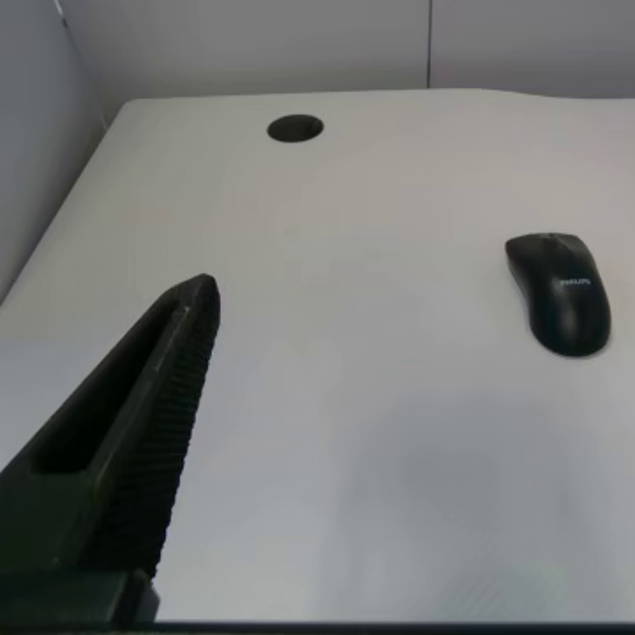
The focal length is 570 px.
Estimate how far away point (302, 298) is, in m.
0.42
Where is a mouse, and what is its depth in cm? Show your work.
Position in the image: (551, 261)
Edge pixels: (527, 304), (601, 279)
Span in pixels = sqrt((601 - 527)^2 + (304 - 279)^2) = 78 px
Real span ≈ 5.1 cm
Distance = focal length * real span / span in pixels = 570 * 5.1 / 78 = 37.3 cm
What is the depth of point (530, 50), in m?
0.65
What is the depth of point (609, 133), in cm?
58.3
